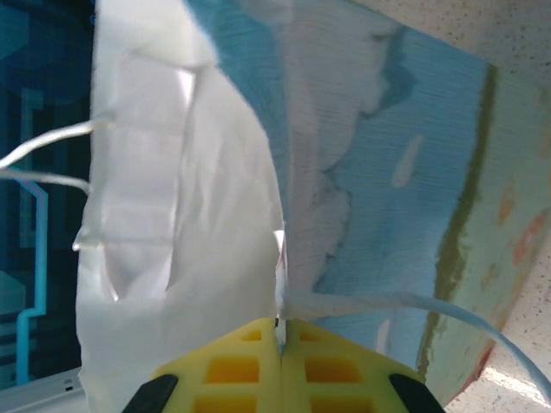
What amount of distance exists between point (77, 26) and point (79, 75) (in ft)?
0.292

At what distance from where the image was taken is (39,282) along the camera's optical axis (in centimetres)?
67.3

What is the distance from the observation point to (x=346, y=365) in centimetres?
6.9

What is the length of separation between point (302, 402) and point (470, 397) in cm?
29.4

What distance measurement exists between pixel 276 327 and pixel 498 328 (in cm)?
23.9

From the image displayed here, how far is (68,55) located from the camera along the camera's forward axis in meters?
0.648

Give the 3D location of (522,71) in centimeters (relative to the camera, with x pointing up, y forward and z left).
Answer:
(9.9, 24.8, -18.2)

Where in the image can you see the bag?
(406,163)

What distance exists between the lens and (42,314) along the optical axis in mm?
683

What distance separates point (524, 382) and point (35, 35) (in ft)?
2.755

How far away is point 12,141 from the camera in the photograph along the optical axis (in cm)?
61.4

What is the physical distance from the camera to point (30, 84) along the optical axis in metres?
0.618

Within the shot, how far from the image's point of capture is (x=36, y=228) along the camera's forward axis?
0.656 meters

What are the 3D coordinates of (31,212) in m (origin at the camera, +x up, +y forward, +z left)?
(-0.011, 0.648, 0.468)

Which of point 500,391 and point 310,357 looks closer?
point 310,357

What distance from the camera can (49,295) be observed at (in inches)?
27.05

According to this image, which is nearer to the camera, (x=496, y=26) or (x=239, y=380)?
(x=239, y=380)

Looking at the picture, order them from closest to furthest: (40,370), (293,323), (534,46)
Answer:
(293,323), (534,46), (40,370)
